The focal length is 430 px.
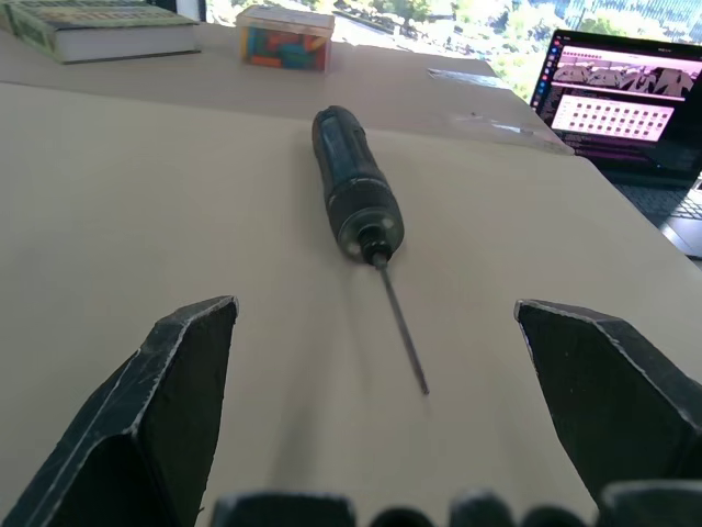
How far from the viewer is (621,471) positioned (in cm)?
6.9

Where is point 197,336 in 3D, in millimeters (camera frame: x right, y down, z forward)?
(-28, 14, 78)

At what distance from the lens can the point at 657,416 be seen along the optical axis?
0.061 meters

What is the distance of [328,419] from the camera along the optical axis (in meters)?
0.145

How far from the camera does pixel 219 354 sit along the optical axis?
0.292 feet

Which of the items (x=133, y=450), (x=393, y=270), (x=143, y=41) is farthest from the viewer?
(x=143, y=41)

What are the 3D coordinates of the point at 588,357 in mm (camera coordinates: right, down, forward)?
(42, 17, 76)

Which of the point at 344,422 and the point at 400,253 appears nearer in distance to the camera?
the point at 344,422

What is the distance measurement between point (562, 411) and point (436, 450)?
63mm

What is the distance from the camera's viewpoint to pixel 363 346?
0.173 metres

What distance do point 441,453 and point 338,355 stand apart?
0.053 metres

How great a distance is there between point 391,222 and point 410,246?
0.061ft

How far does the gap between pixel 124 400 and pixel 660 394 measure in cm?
7.7

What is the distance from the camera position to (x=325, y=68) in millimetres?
523

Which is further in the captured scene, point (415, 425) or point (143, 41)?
point (143, 41)

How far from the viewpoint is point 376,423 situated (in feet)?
0.478

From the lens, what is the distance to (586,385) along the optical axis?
0.076 m

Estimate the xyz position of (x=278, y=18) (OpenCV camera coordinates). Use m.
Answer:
(-0.089, -0.281, 0.494)

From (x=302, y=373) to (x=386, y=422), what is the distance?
0.116 ft

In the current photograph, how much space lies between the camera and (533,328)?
95 millimetres

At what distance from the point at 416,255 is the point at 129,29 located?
0.411 metres

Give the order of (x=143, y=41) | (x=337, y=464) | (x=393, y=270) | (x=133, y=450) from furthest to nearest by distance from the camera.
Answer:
(x=143, y=41) → (x=393, y=270) → (x=337, y=464) → (x=133, y=450)

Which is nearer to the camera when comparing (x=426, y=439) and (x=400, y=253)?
(x=426, y=439)
